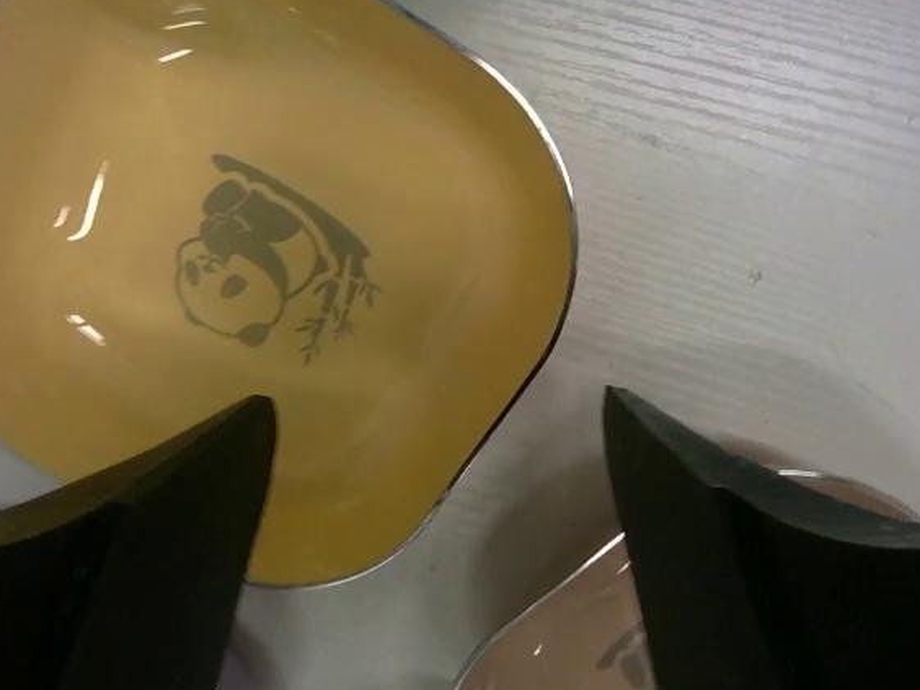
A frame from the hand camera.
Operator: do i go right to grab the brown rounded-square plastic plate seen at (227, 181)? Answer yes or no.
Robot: No.
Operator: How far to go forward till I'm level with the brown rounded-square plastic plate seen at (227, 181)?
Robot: 5.8cm from the fingertips.
